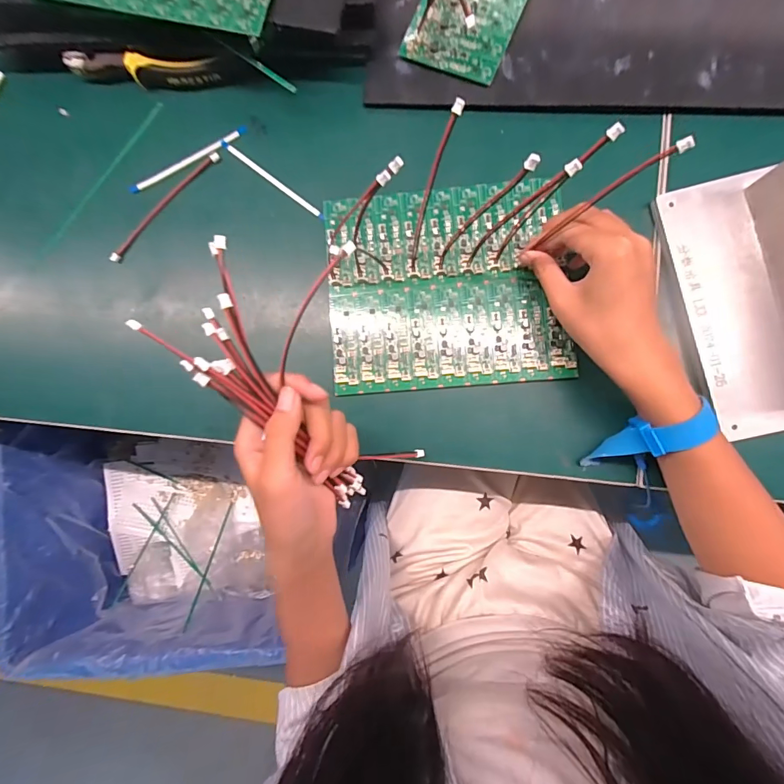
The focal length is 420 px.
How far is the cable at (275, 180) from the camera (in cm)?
37.0
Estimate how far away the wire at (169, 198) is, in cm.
37.5
